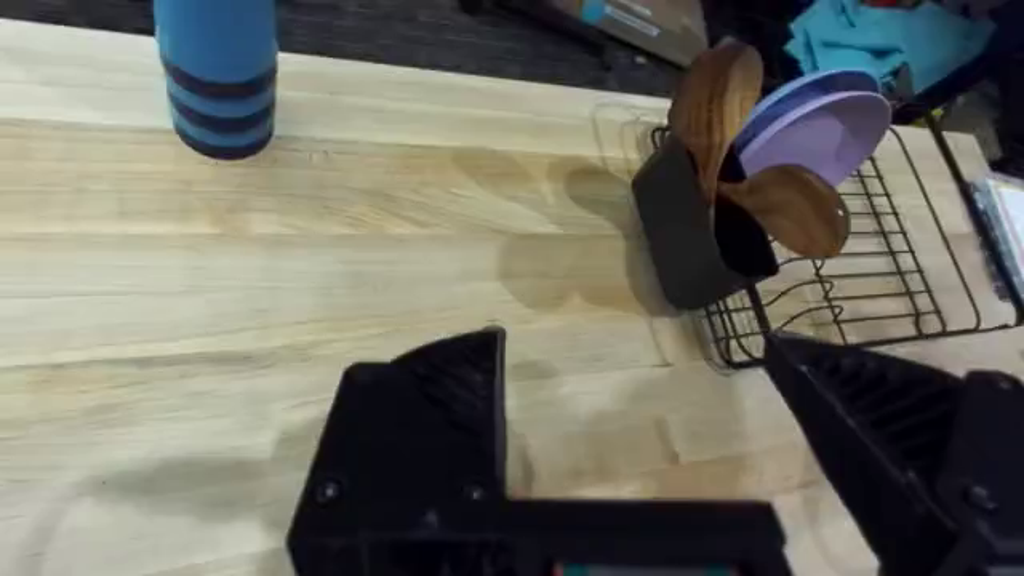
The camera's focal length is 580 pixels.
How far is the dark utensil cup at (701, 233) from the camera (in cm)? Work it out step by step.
Actual span ≈ 14.2 cm
Opposite edges: (661, 145), (729, 294)
Apparent span = √((729 - 661)² + (294 - 145)²) = 164 px
Depth = focal length × actual span / apparent span = 580 × 14.2 / 164 = 50.2 cm
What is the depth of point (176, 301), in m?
0.417
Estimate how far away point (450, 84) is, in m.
0.580
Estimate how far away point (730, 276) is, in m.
0.464
